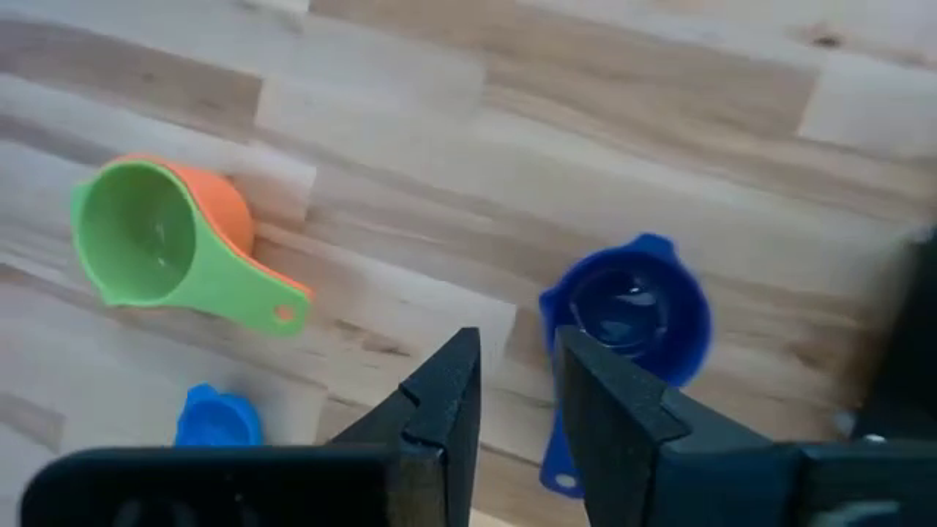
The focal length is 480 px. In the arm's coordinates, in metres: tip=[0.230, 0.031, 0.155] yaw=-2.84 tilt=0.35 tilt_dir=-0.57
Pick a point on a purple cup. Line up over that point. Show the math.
Purple cup: at (633, 314)
Going straight down, the gripper lands at: (562, 268)
Offset right in the picture ≈ 0.039 m
Offset up in the picture ≈ -0.023 m
Picture right, in the arm's axes = (cos(yaw), sin(yaw)) = (cos(-2.84), sin(-2.84)) = (-0.955, -0.297)
Picture up, in the arm's axes = (-sin(yaw), cos(yaw)) = (0.297, -0.955)
Move = offset right * picture right + offset up * picture up = 0.039 * (-0.955, -0.297) + (-0.023) * (0.297, -0.955) = (-0.044, 0.010) m
Target = tip + move = (0.230, 0.031) + (-0.044, 0.010) = (0.186, 0.041) m
Length of the move = sqrt((-0.044)^2 + 0.010^2) = 0.045 m
Already lined up (within 0.02 m)? 0.045 >= 0.02, so no
